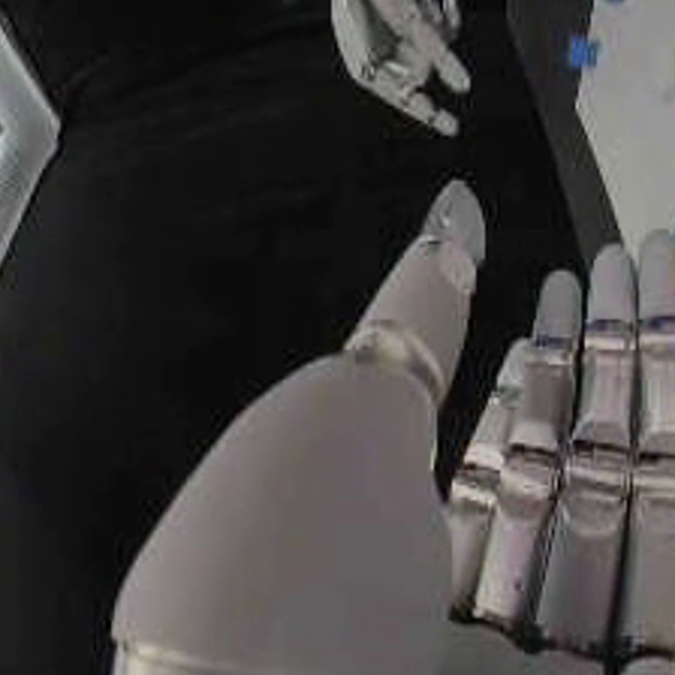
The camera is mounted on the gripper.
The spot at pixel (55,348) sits 0.78 m from the camera.
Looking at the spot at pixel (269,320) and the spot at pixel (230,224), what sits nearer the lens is the spot at pixel (269,320).
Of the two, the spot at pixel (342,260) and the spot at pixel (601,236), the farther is the spot at pixel (342,260).
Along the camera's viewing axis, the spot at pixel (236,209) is 0.82 m out.
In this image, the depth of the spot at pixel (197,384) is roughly 0.67 m.
